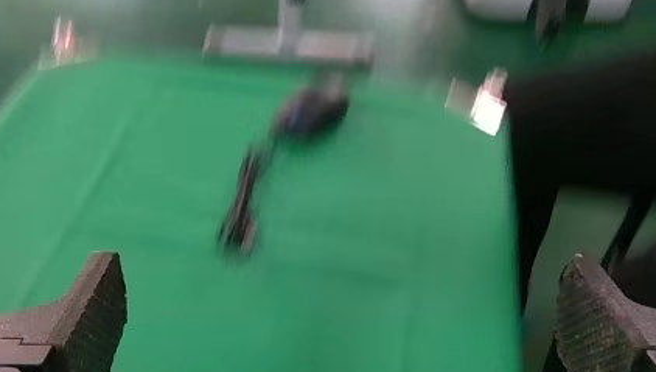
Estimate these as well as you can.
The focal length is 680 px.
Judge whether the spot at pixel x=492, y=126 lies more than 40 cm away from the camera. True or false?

True.

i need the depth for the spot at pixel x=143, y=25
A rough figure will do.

Approx. 248 cm.

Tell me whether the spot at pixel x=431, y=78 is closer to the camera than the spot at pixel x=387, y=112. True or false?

False.

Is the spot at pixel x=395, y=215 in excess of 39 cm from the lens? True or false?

True.

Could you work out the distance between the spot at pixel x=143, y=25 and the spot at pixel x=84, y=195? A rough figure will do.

Approx. 193 cm.

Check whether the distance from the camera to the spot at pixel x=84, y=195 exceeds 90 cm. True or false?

False.

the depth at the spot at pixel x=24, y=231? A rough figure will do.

Approx. 64 cm.

